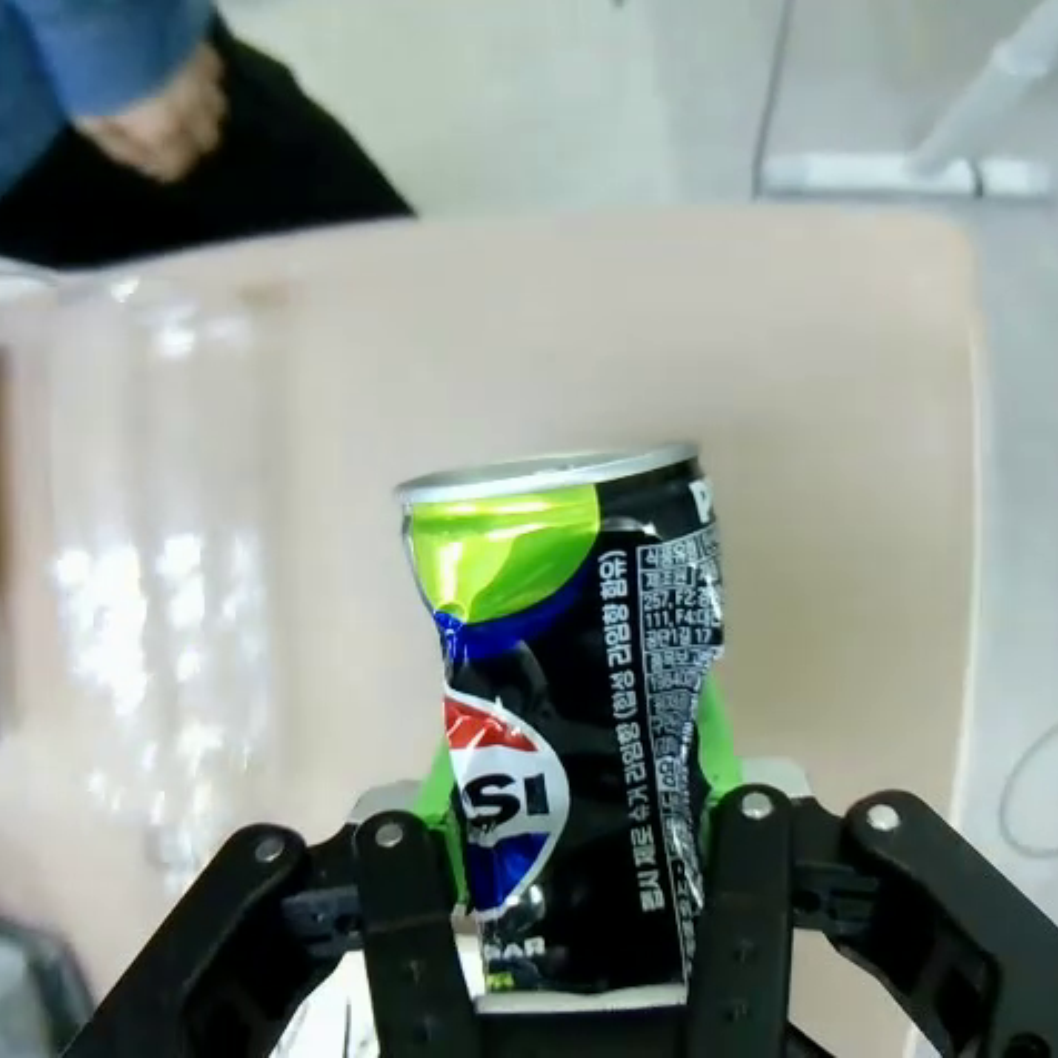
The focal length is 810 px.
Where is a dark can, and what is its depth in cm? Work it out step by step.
Location: (567, 570)
Edge pixels: (447, 743), (696, 707)
Size in the image = √((696 − 447)² + (743 − 707)²) = 252 px
Real size ≈ 3.6 cm
Depth = focal length × real size ÷ size in the image = 810 × 3.6 ÷ 252 = 11.6 cm
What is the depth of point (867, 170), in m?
1.017
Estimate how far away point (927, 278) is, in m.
0.268
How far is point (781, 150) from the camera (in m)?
1.036
